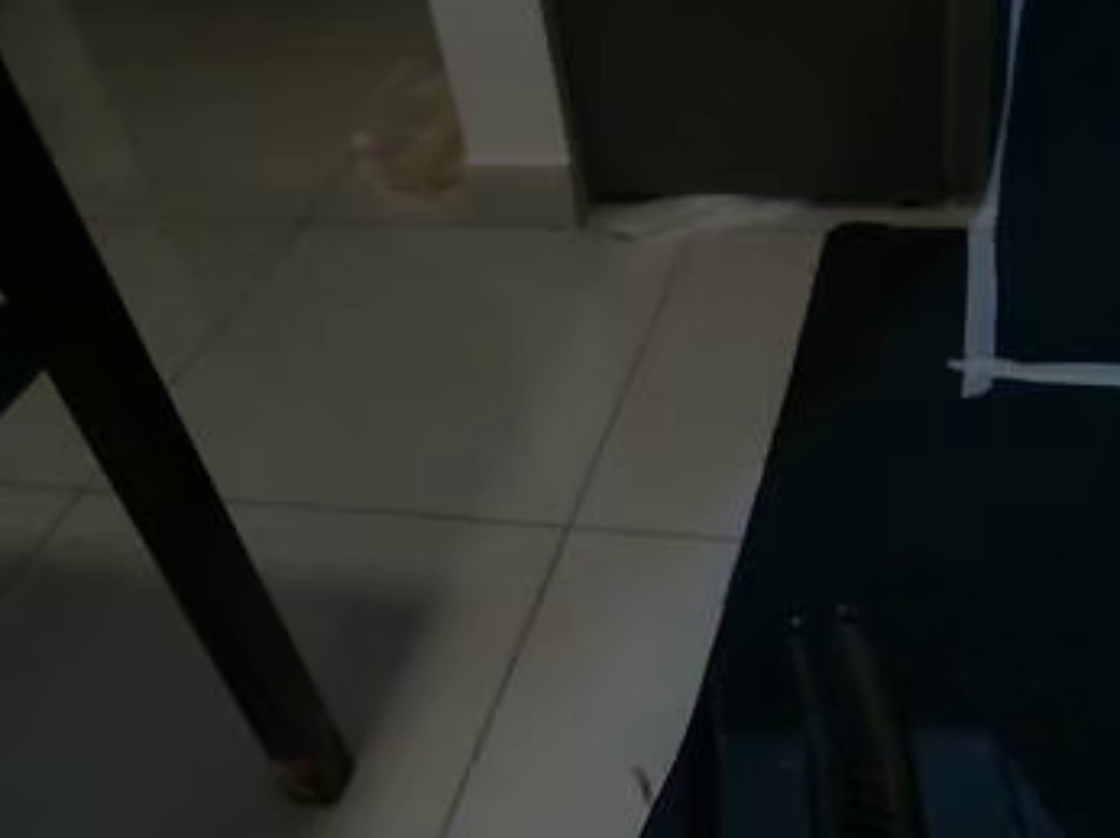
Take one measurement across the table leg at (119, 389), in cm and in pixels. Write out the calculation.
True size ≈ 5.2 cm
Edges: (73, 413), (154, 373)
Size in the image = √((154 − 73)² + (413 − 373)²) = 90 px
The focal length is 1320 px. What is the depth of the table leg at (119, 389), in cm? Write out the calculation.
Depth = focal length × true size ÷ size in the image = 1320 × 5.2 ÷ 90 = 76.3 cm
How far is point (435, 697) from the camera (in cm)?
110.7
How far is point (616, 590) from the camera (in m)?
1.173
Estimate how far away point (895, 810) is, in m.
0.082
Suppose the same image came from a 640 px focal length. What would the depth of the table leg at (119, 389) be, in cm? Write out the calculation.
Depth = focal length × true size ÷ size in the image = 640 × 5.2 ÷ 90 = 37.0 cm
